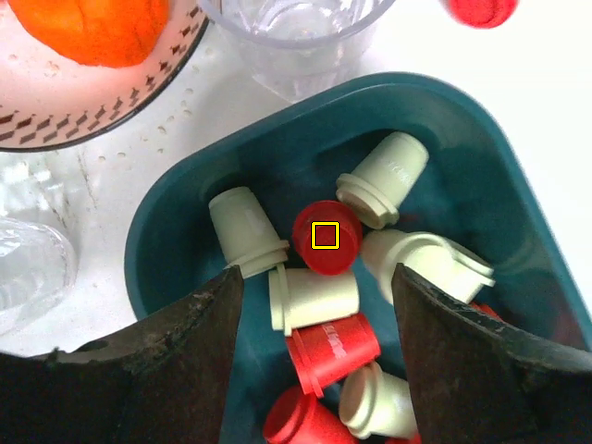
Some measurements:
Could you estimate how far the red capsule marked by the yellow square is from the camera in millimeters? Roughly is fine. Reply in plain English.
The distance from the camera to the red capsule marked by the yellow square is 160mm.
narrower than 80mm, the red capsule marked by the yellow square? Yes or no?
yes
